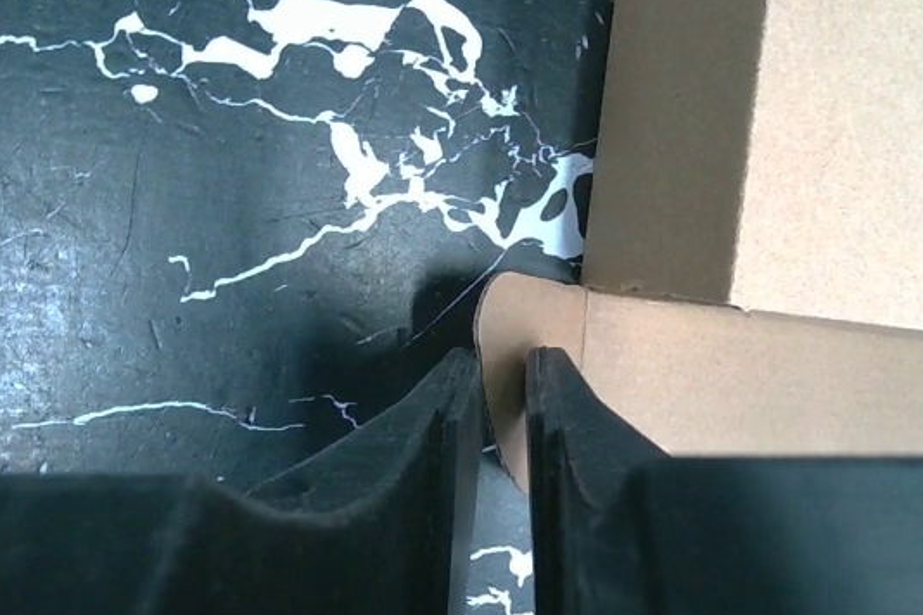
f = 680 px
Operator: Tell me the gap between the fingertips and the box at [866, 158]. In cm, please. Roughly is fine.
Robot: About 8 cm
